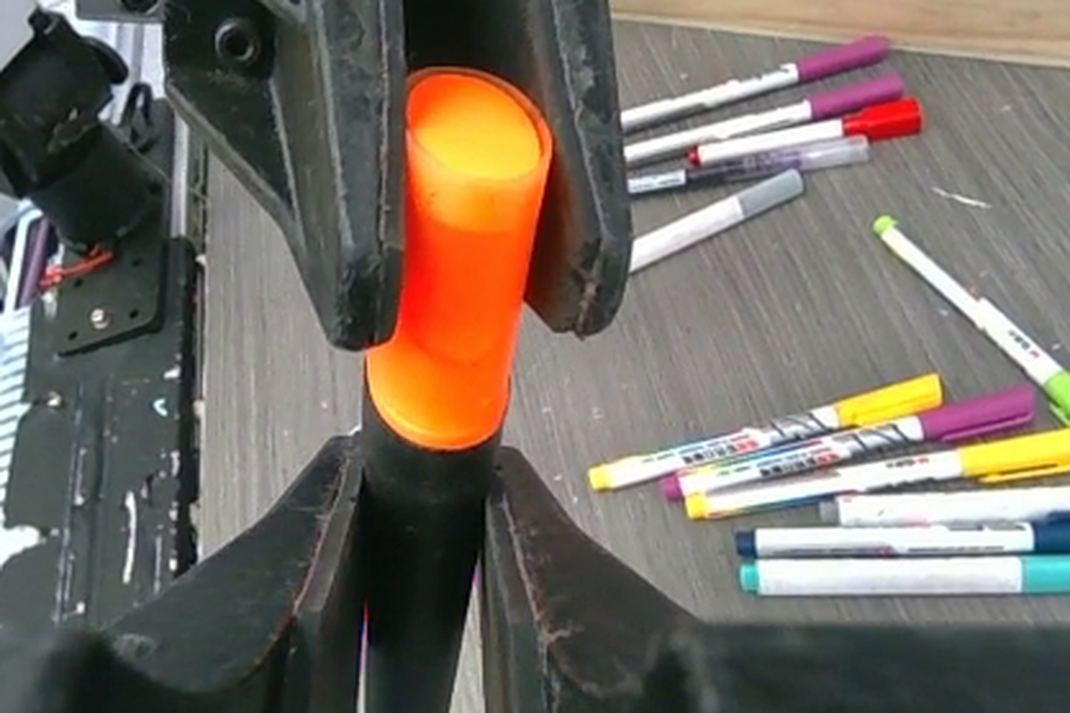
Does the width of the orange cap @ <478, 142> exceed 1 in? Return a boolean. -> False
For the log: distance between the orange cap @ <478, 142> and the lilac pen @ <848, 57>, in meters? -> 0.459 m
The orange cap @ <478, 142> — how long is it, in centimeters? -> 4.0 cm
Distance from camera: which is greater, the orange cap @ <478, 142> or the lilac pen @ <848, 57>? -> The lilac pen
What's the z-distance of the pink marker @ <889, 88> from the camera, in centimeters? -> 47.1 cm
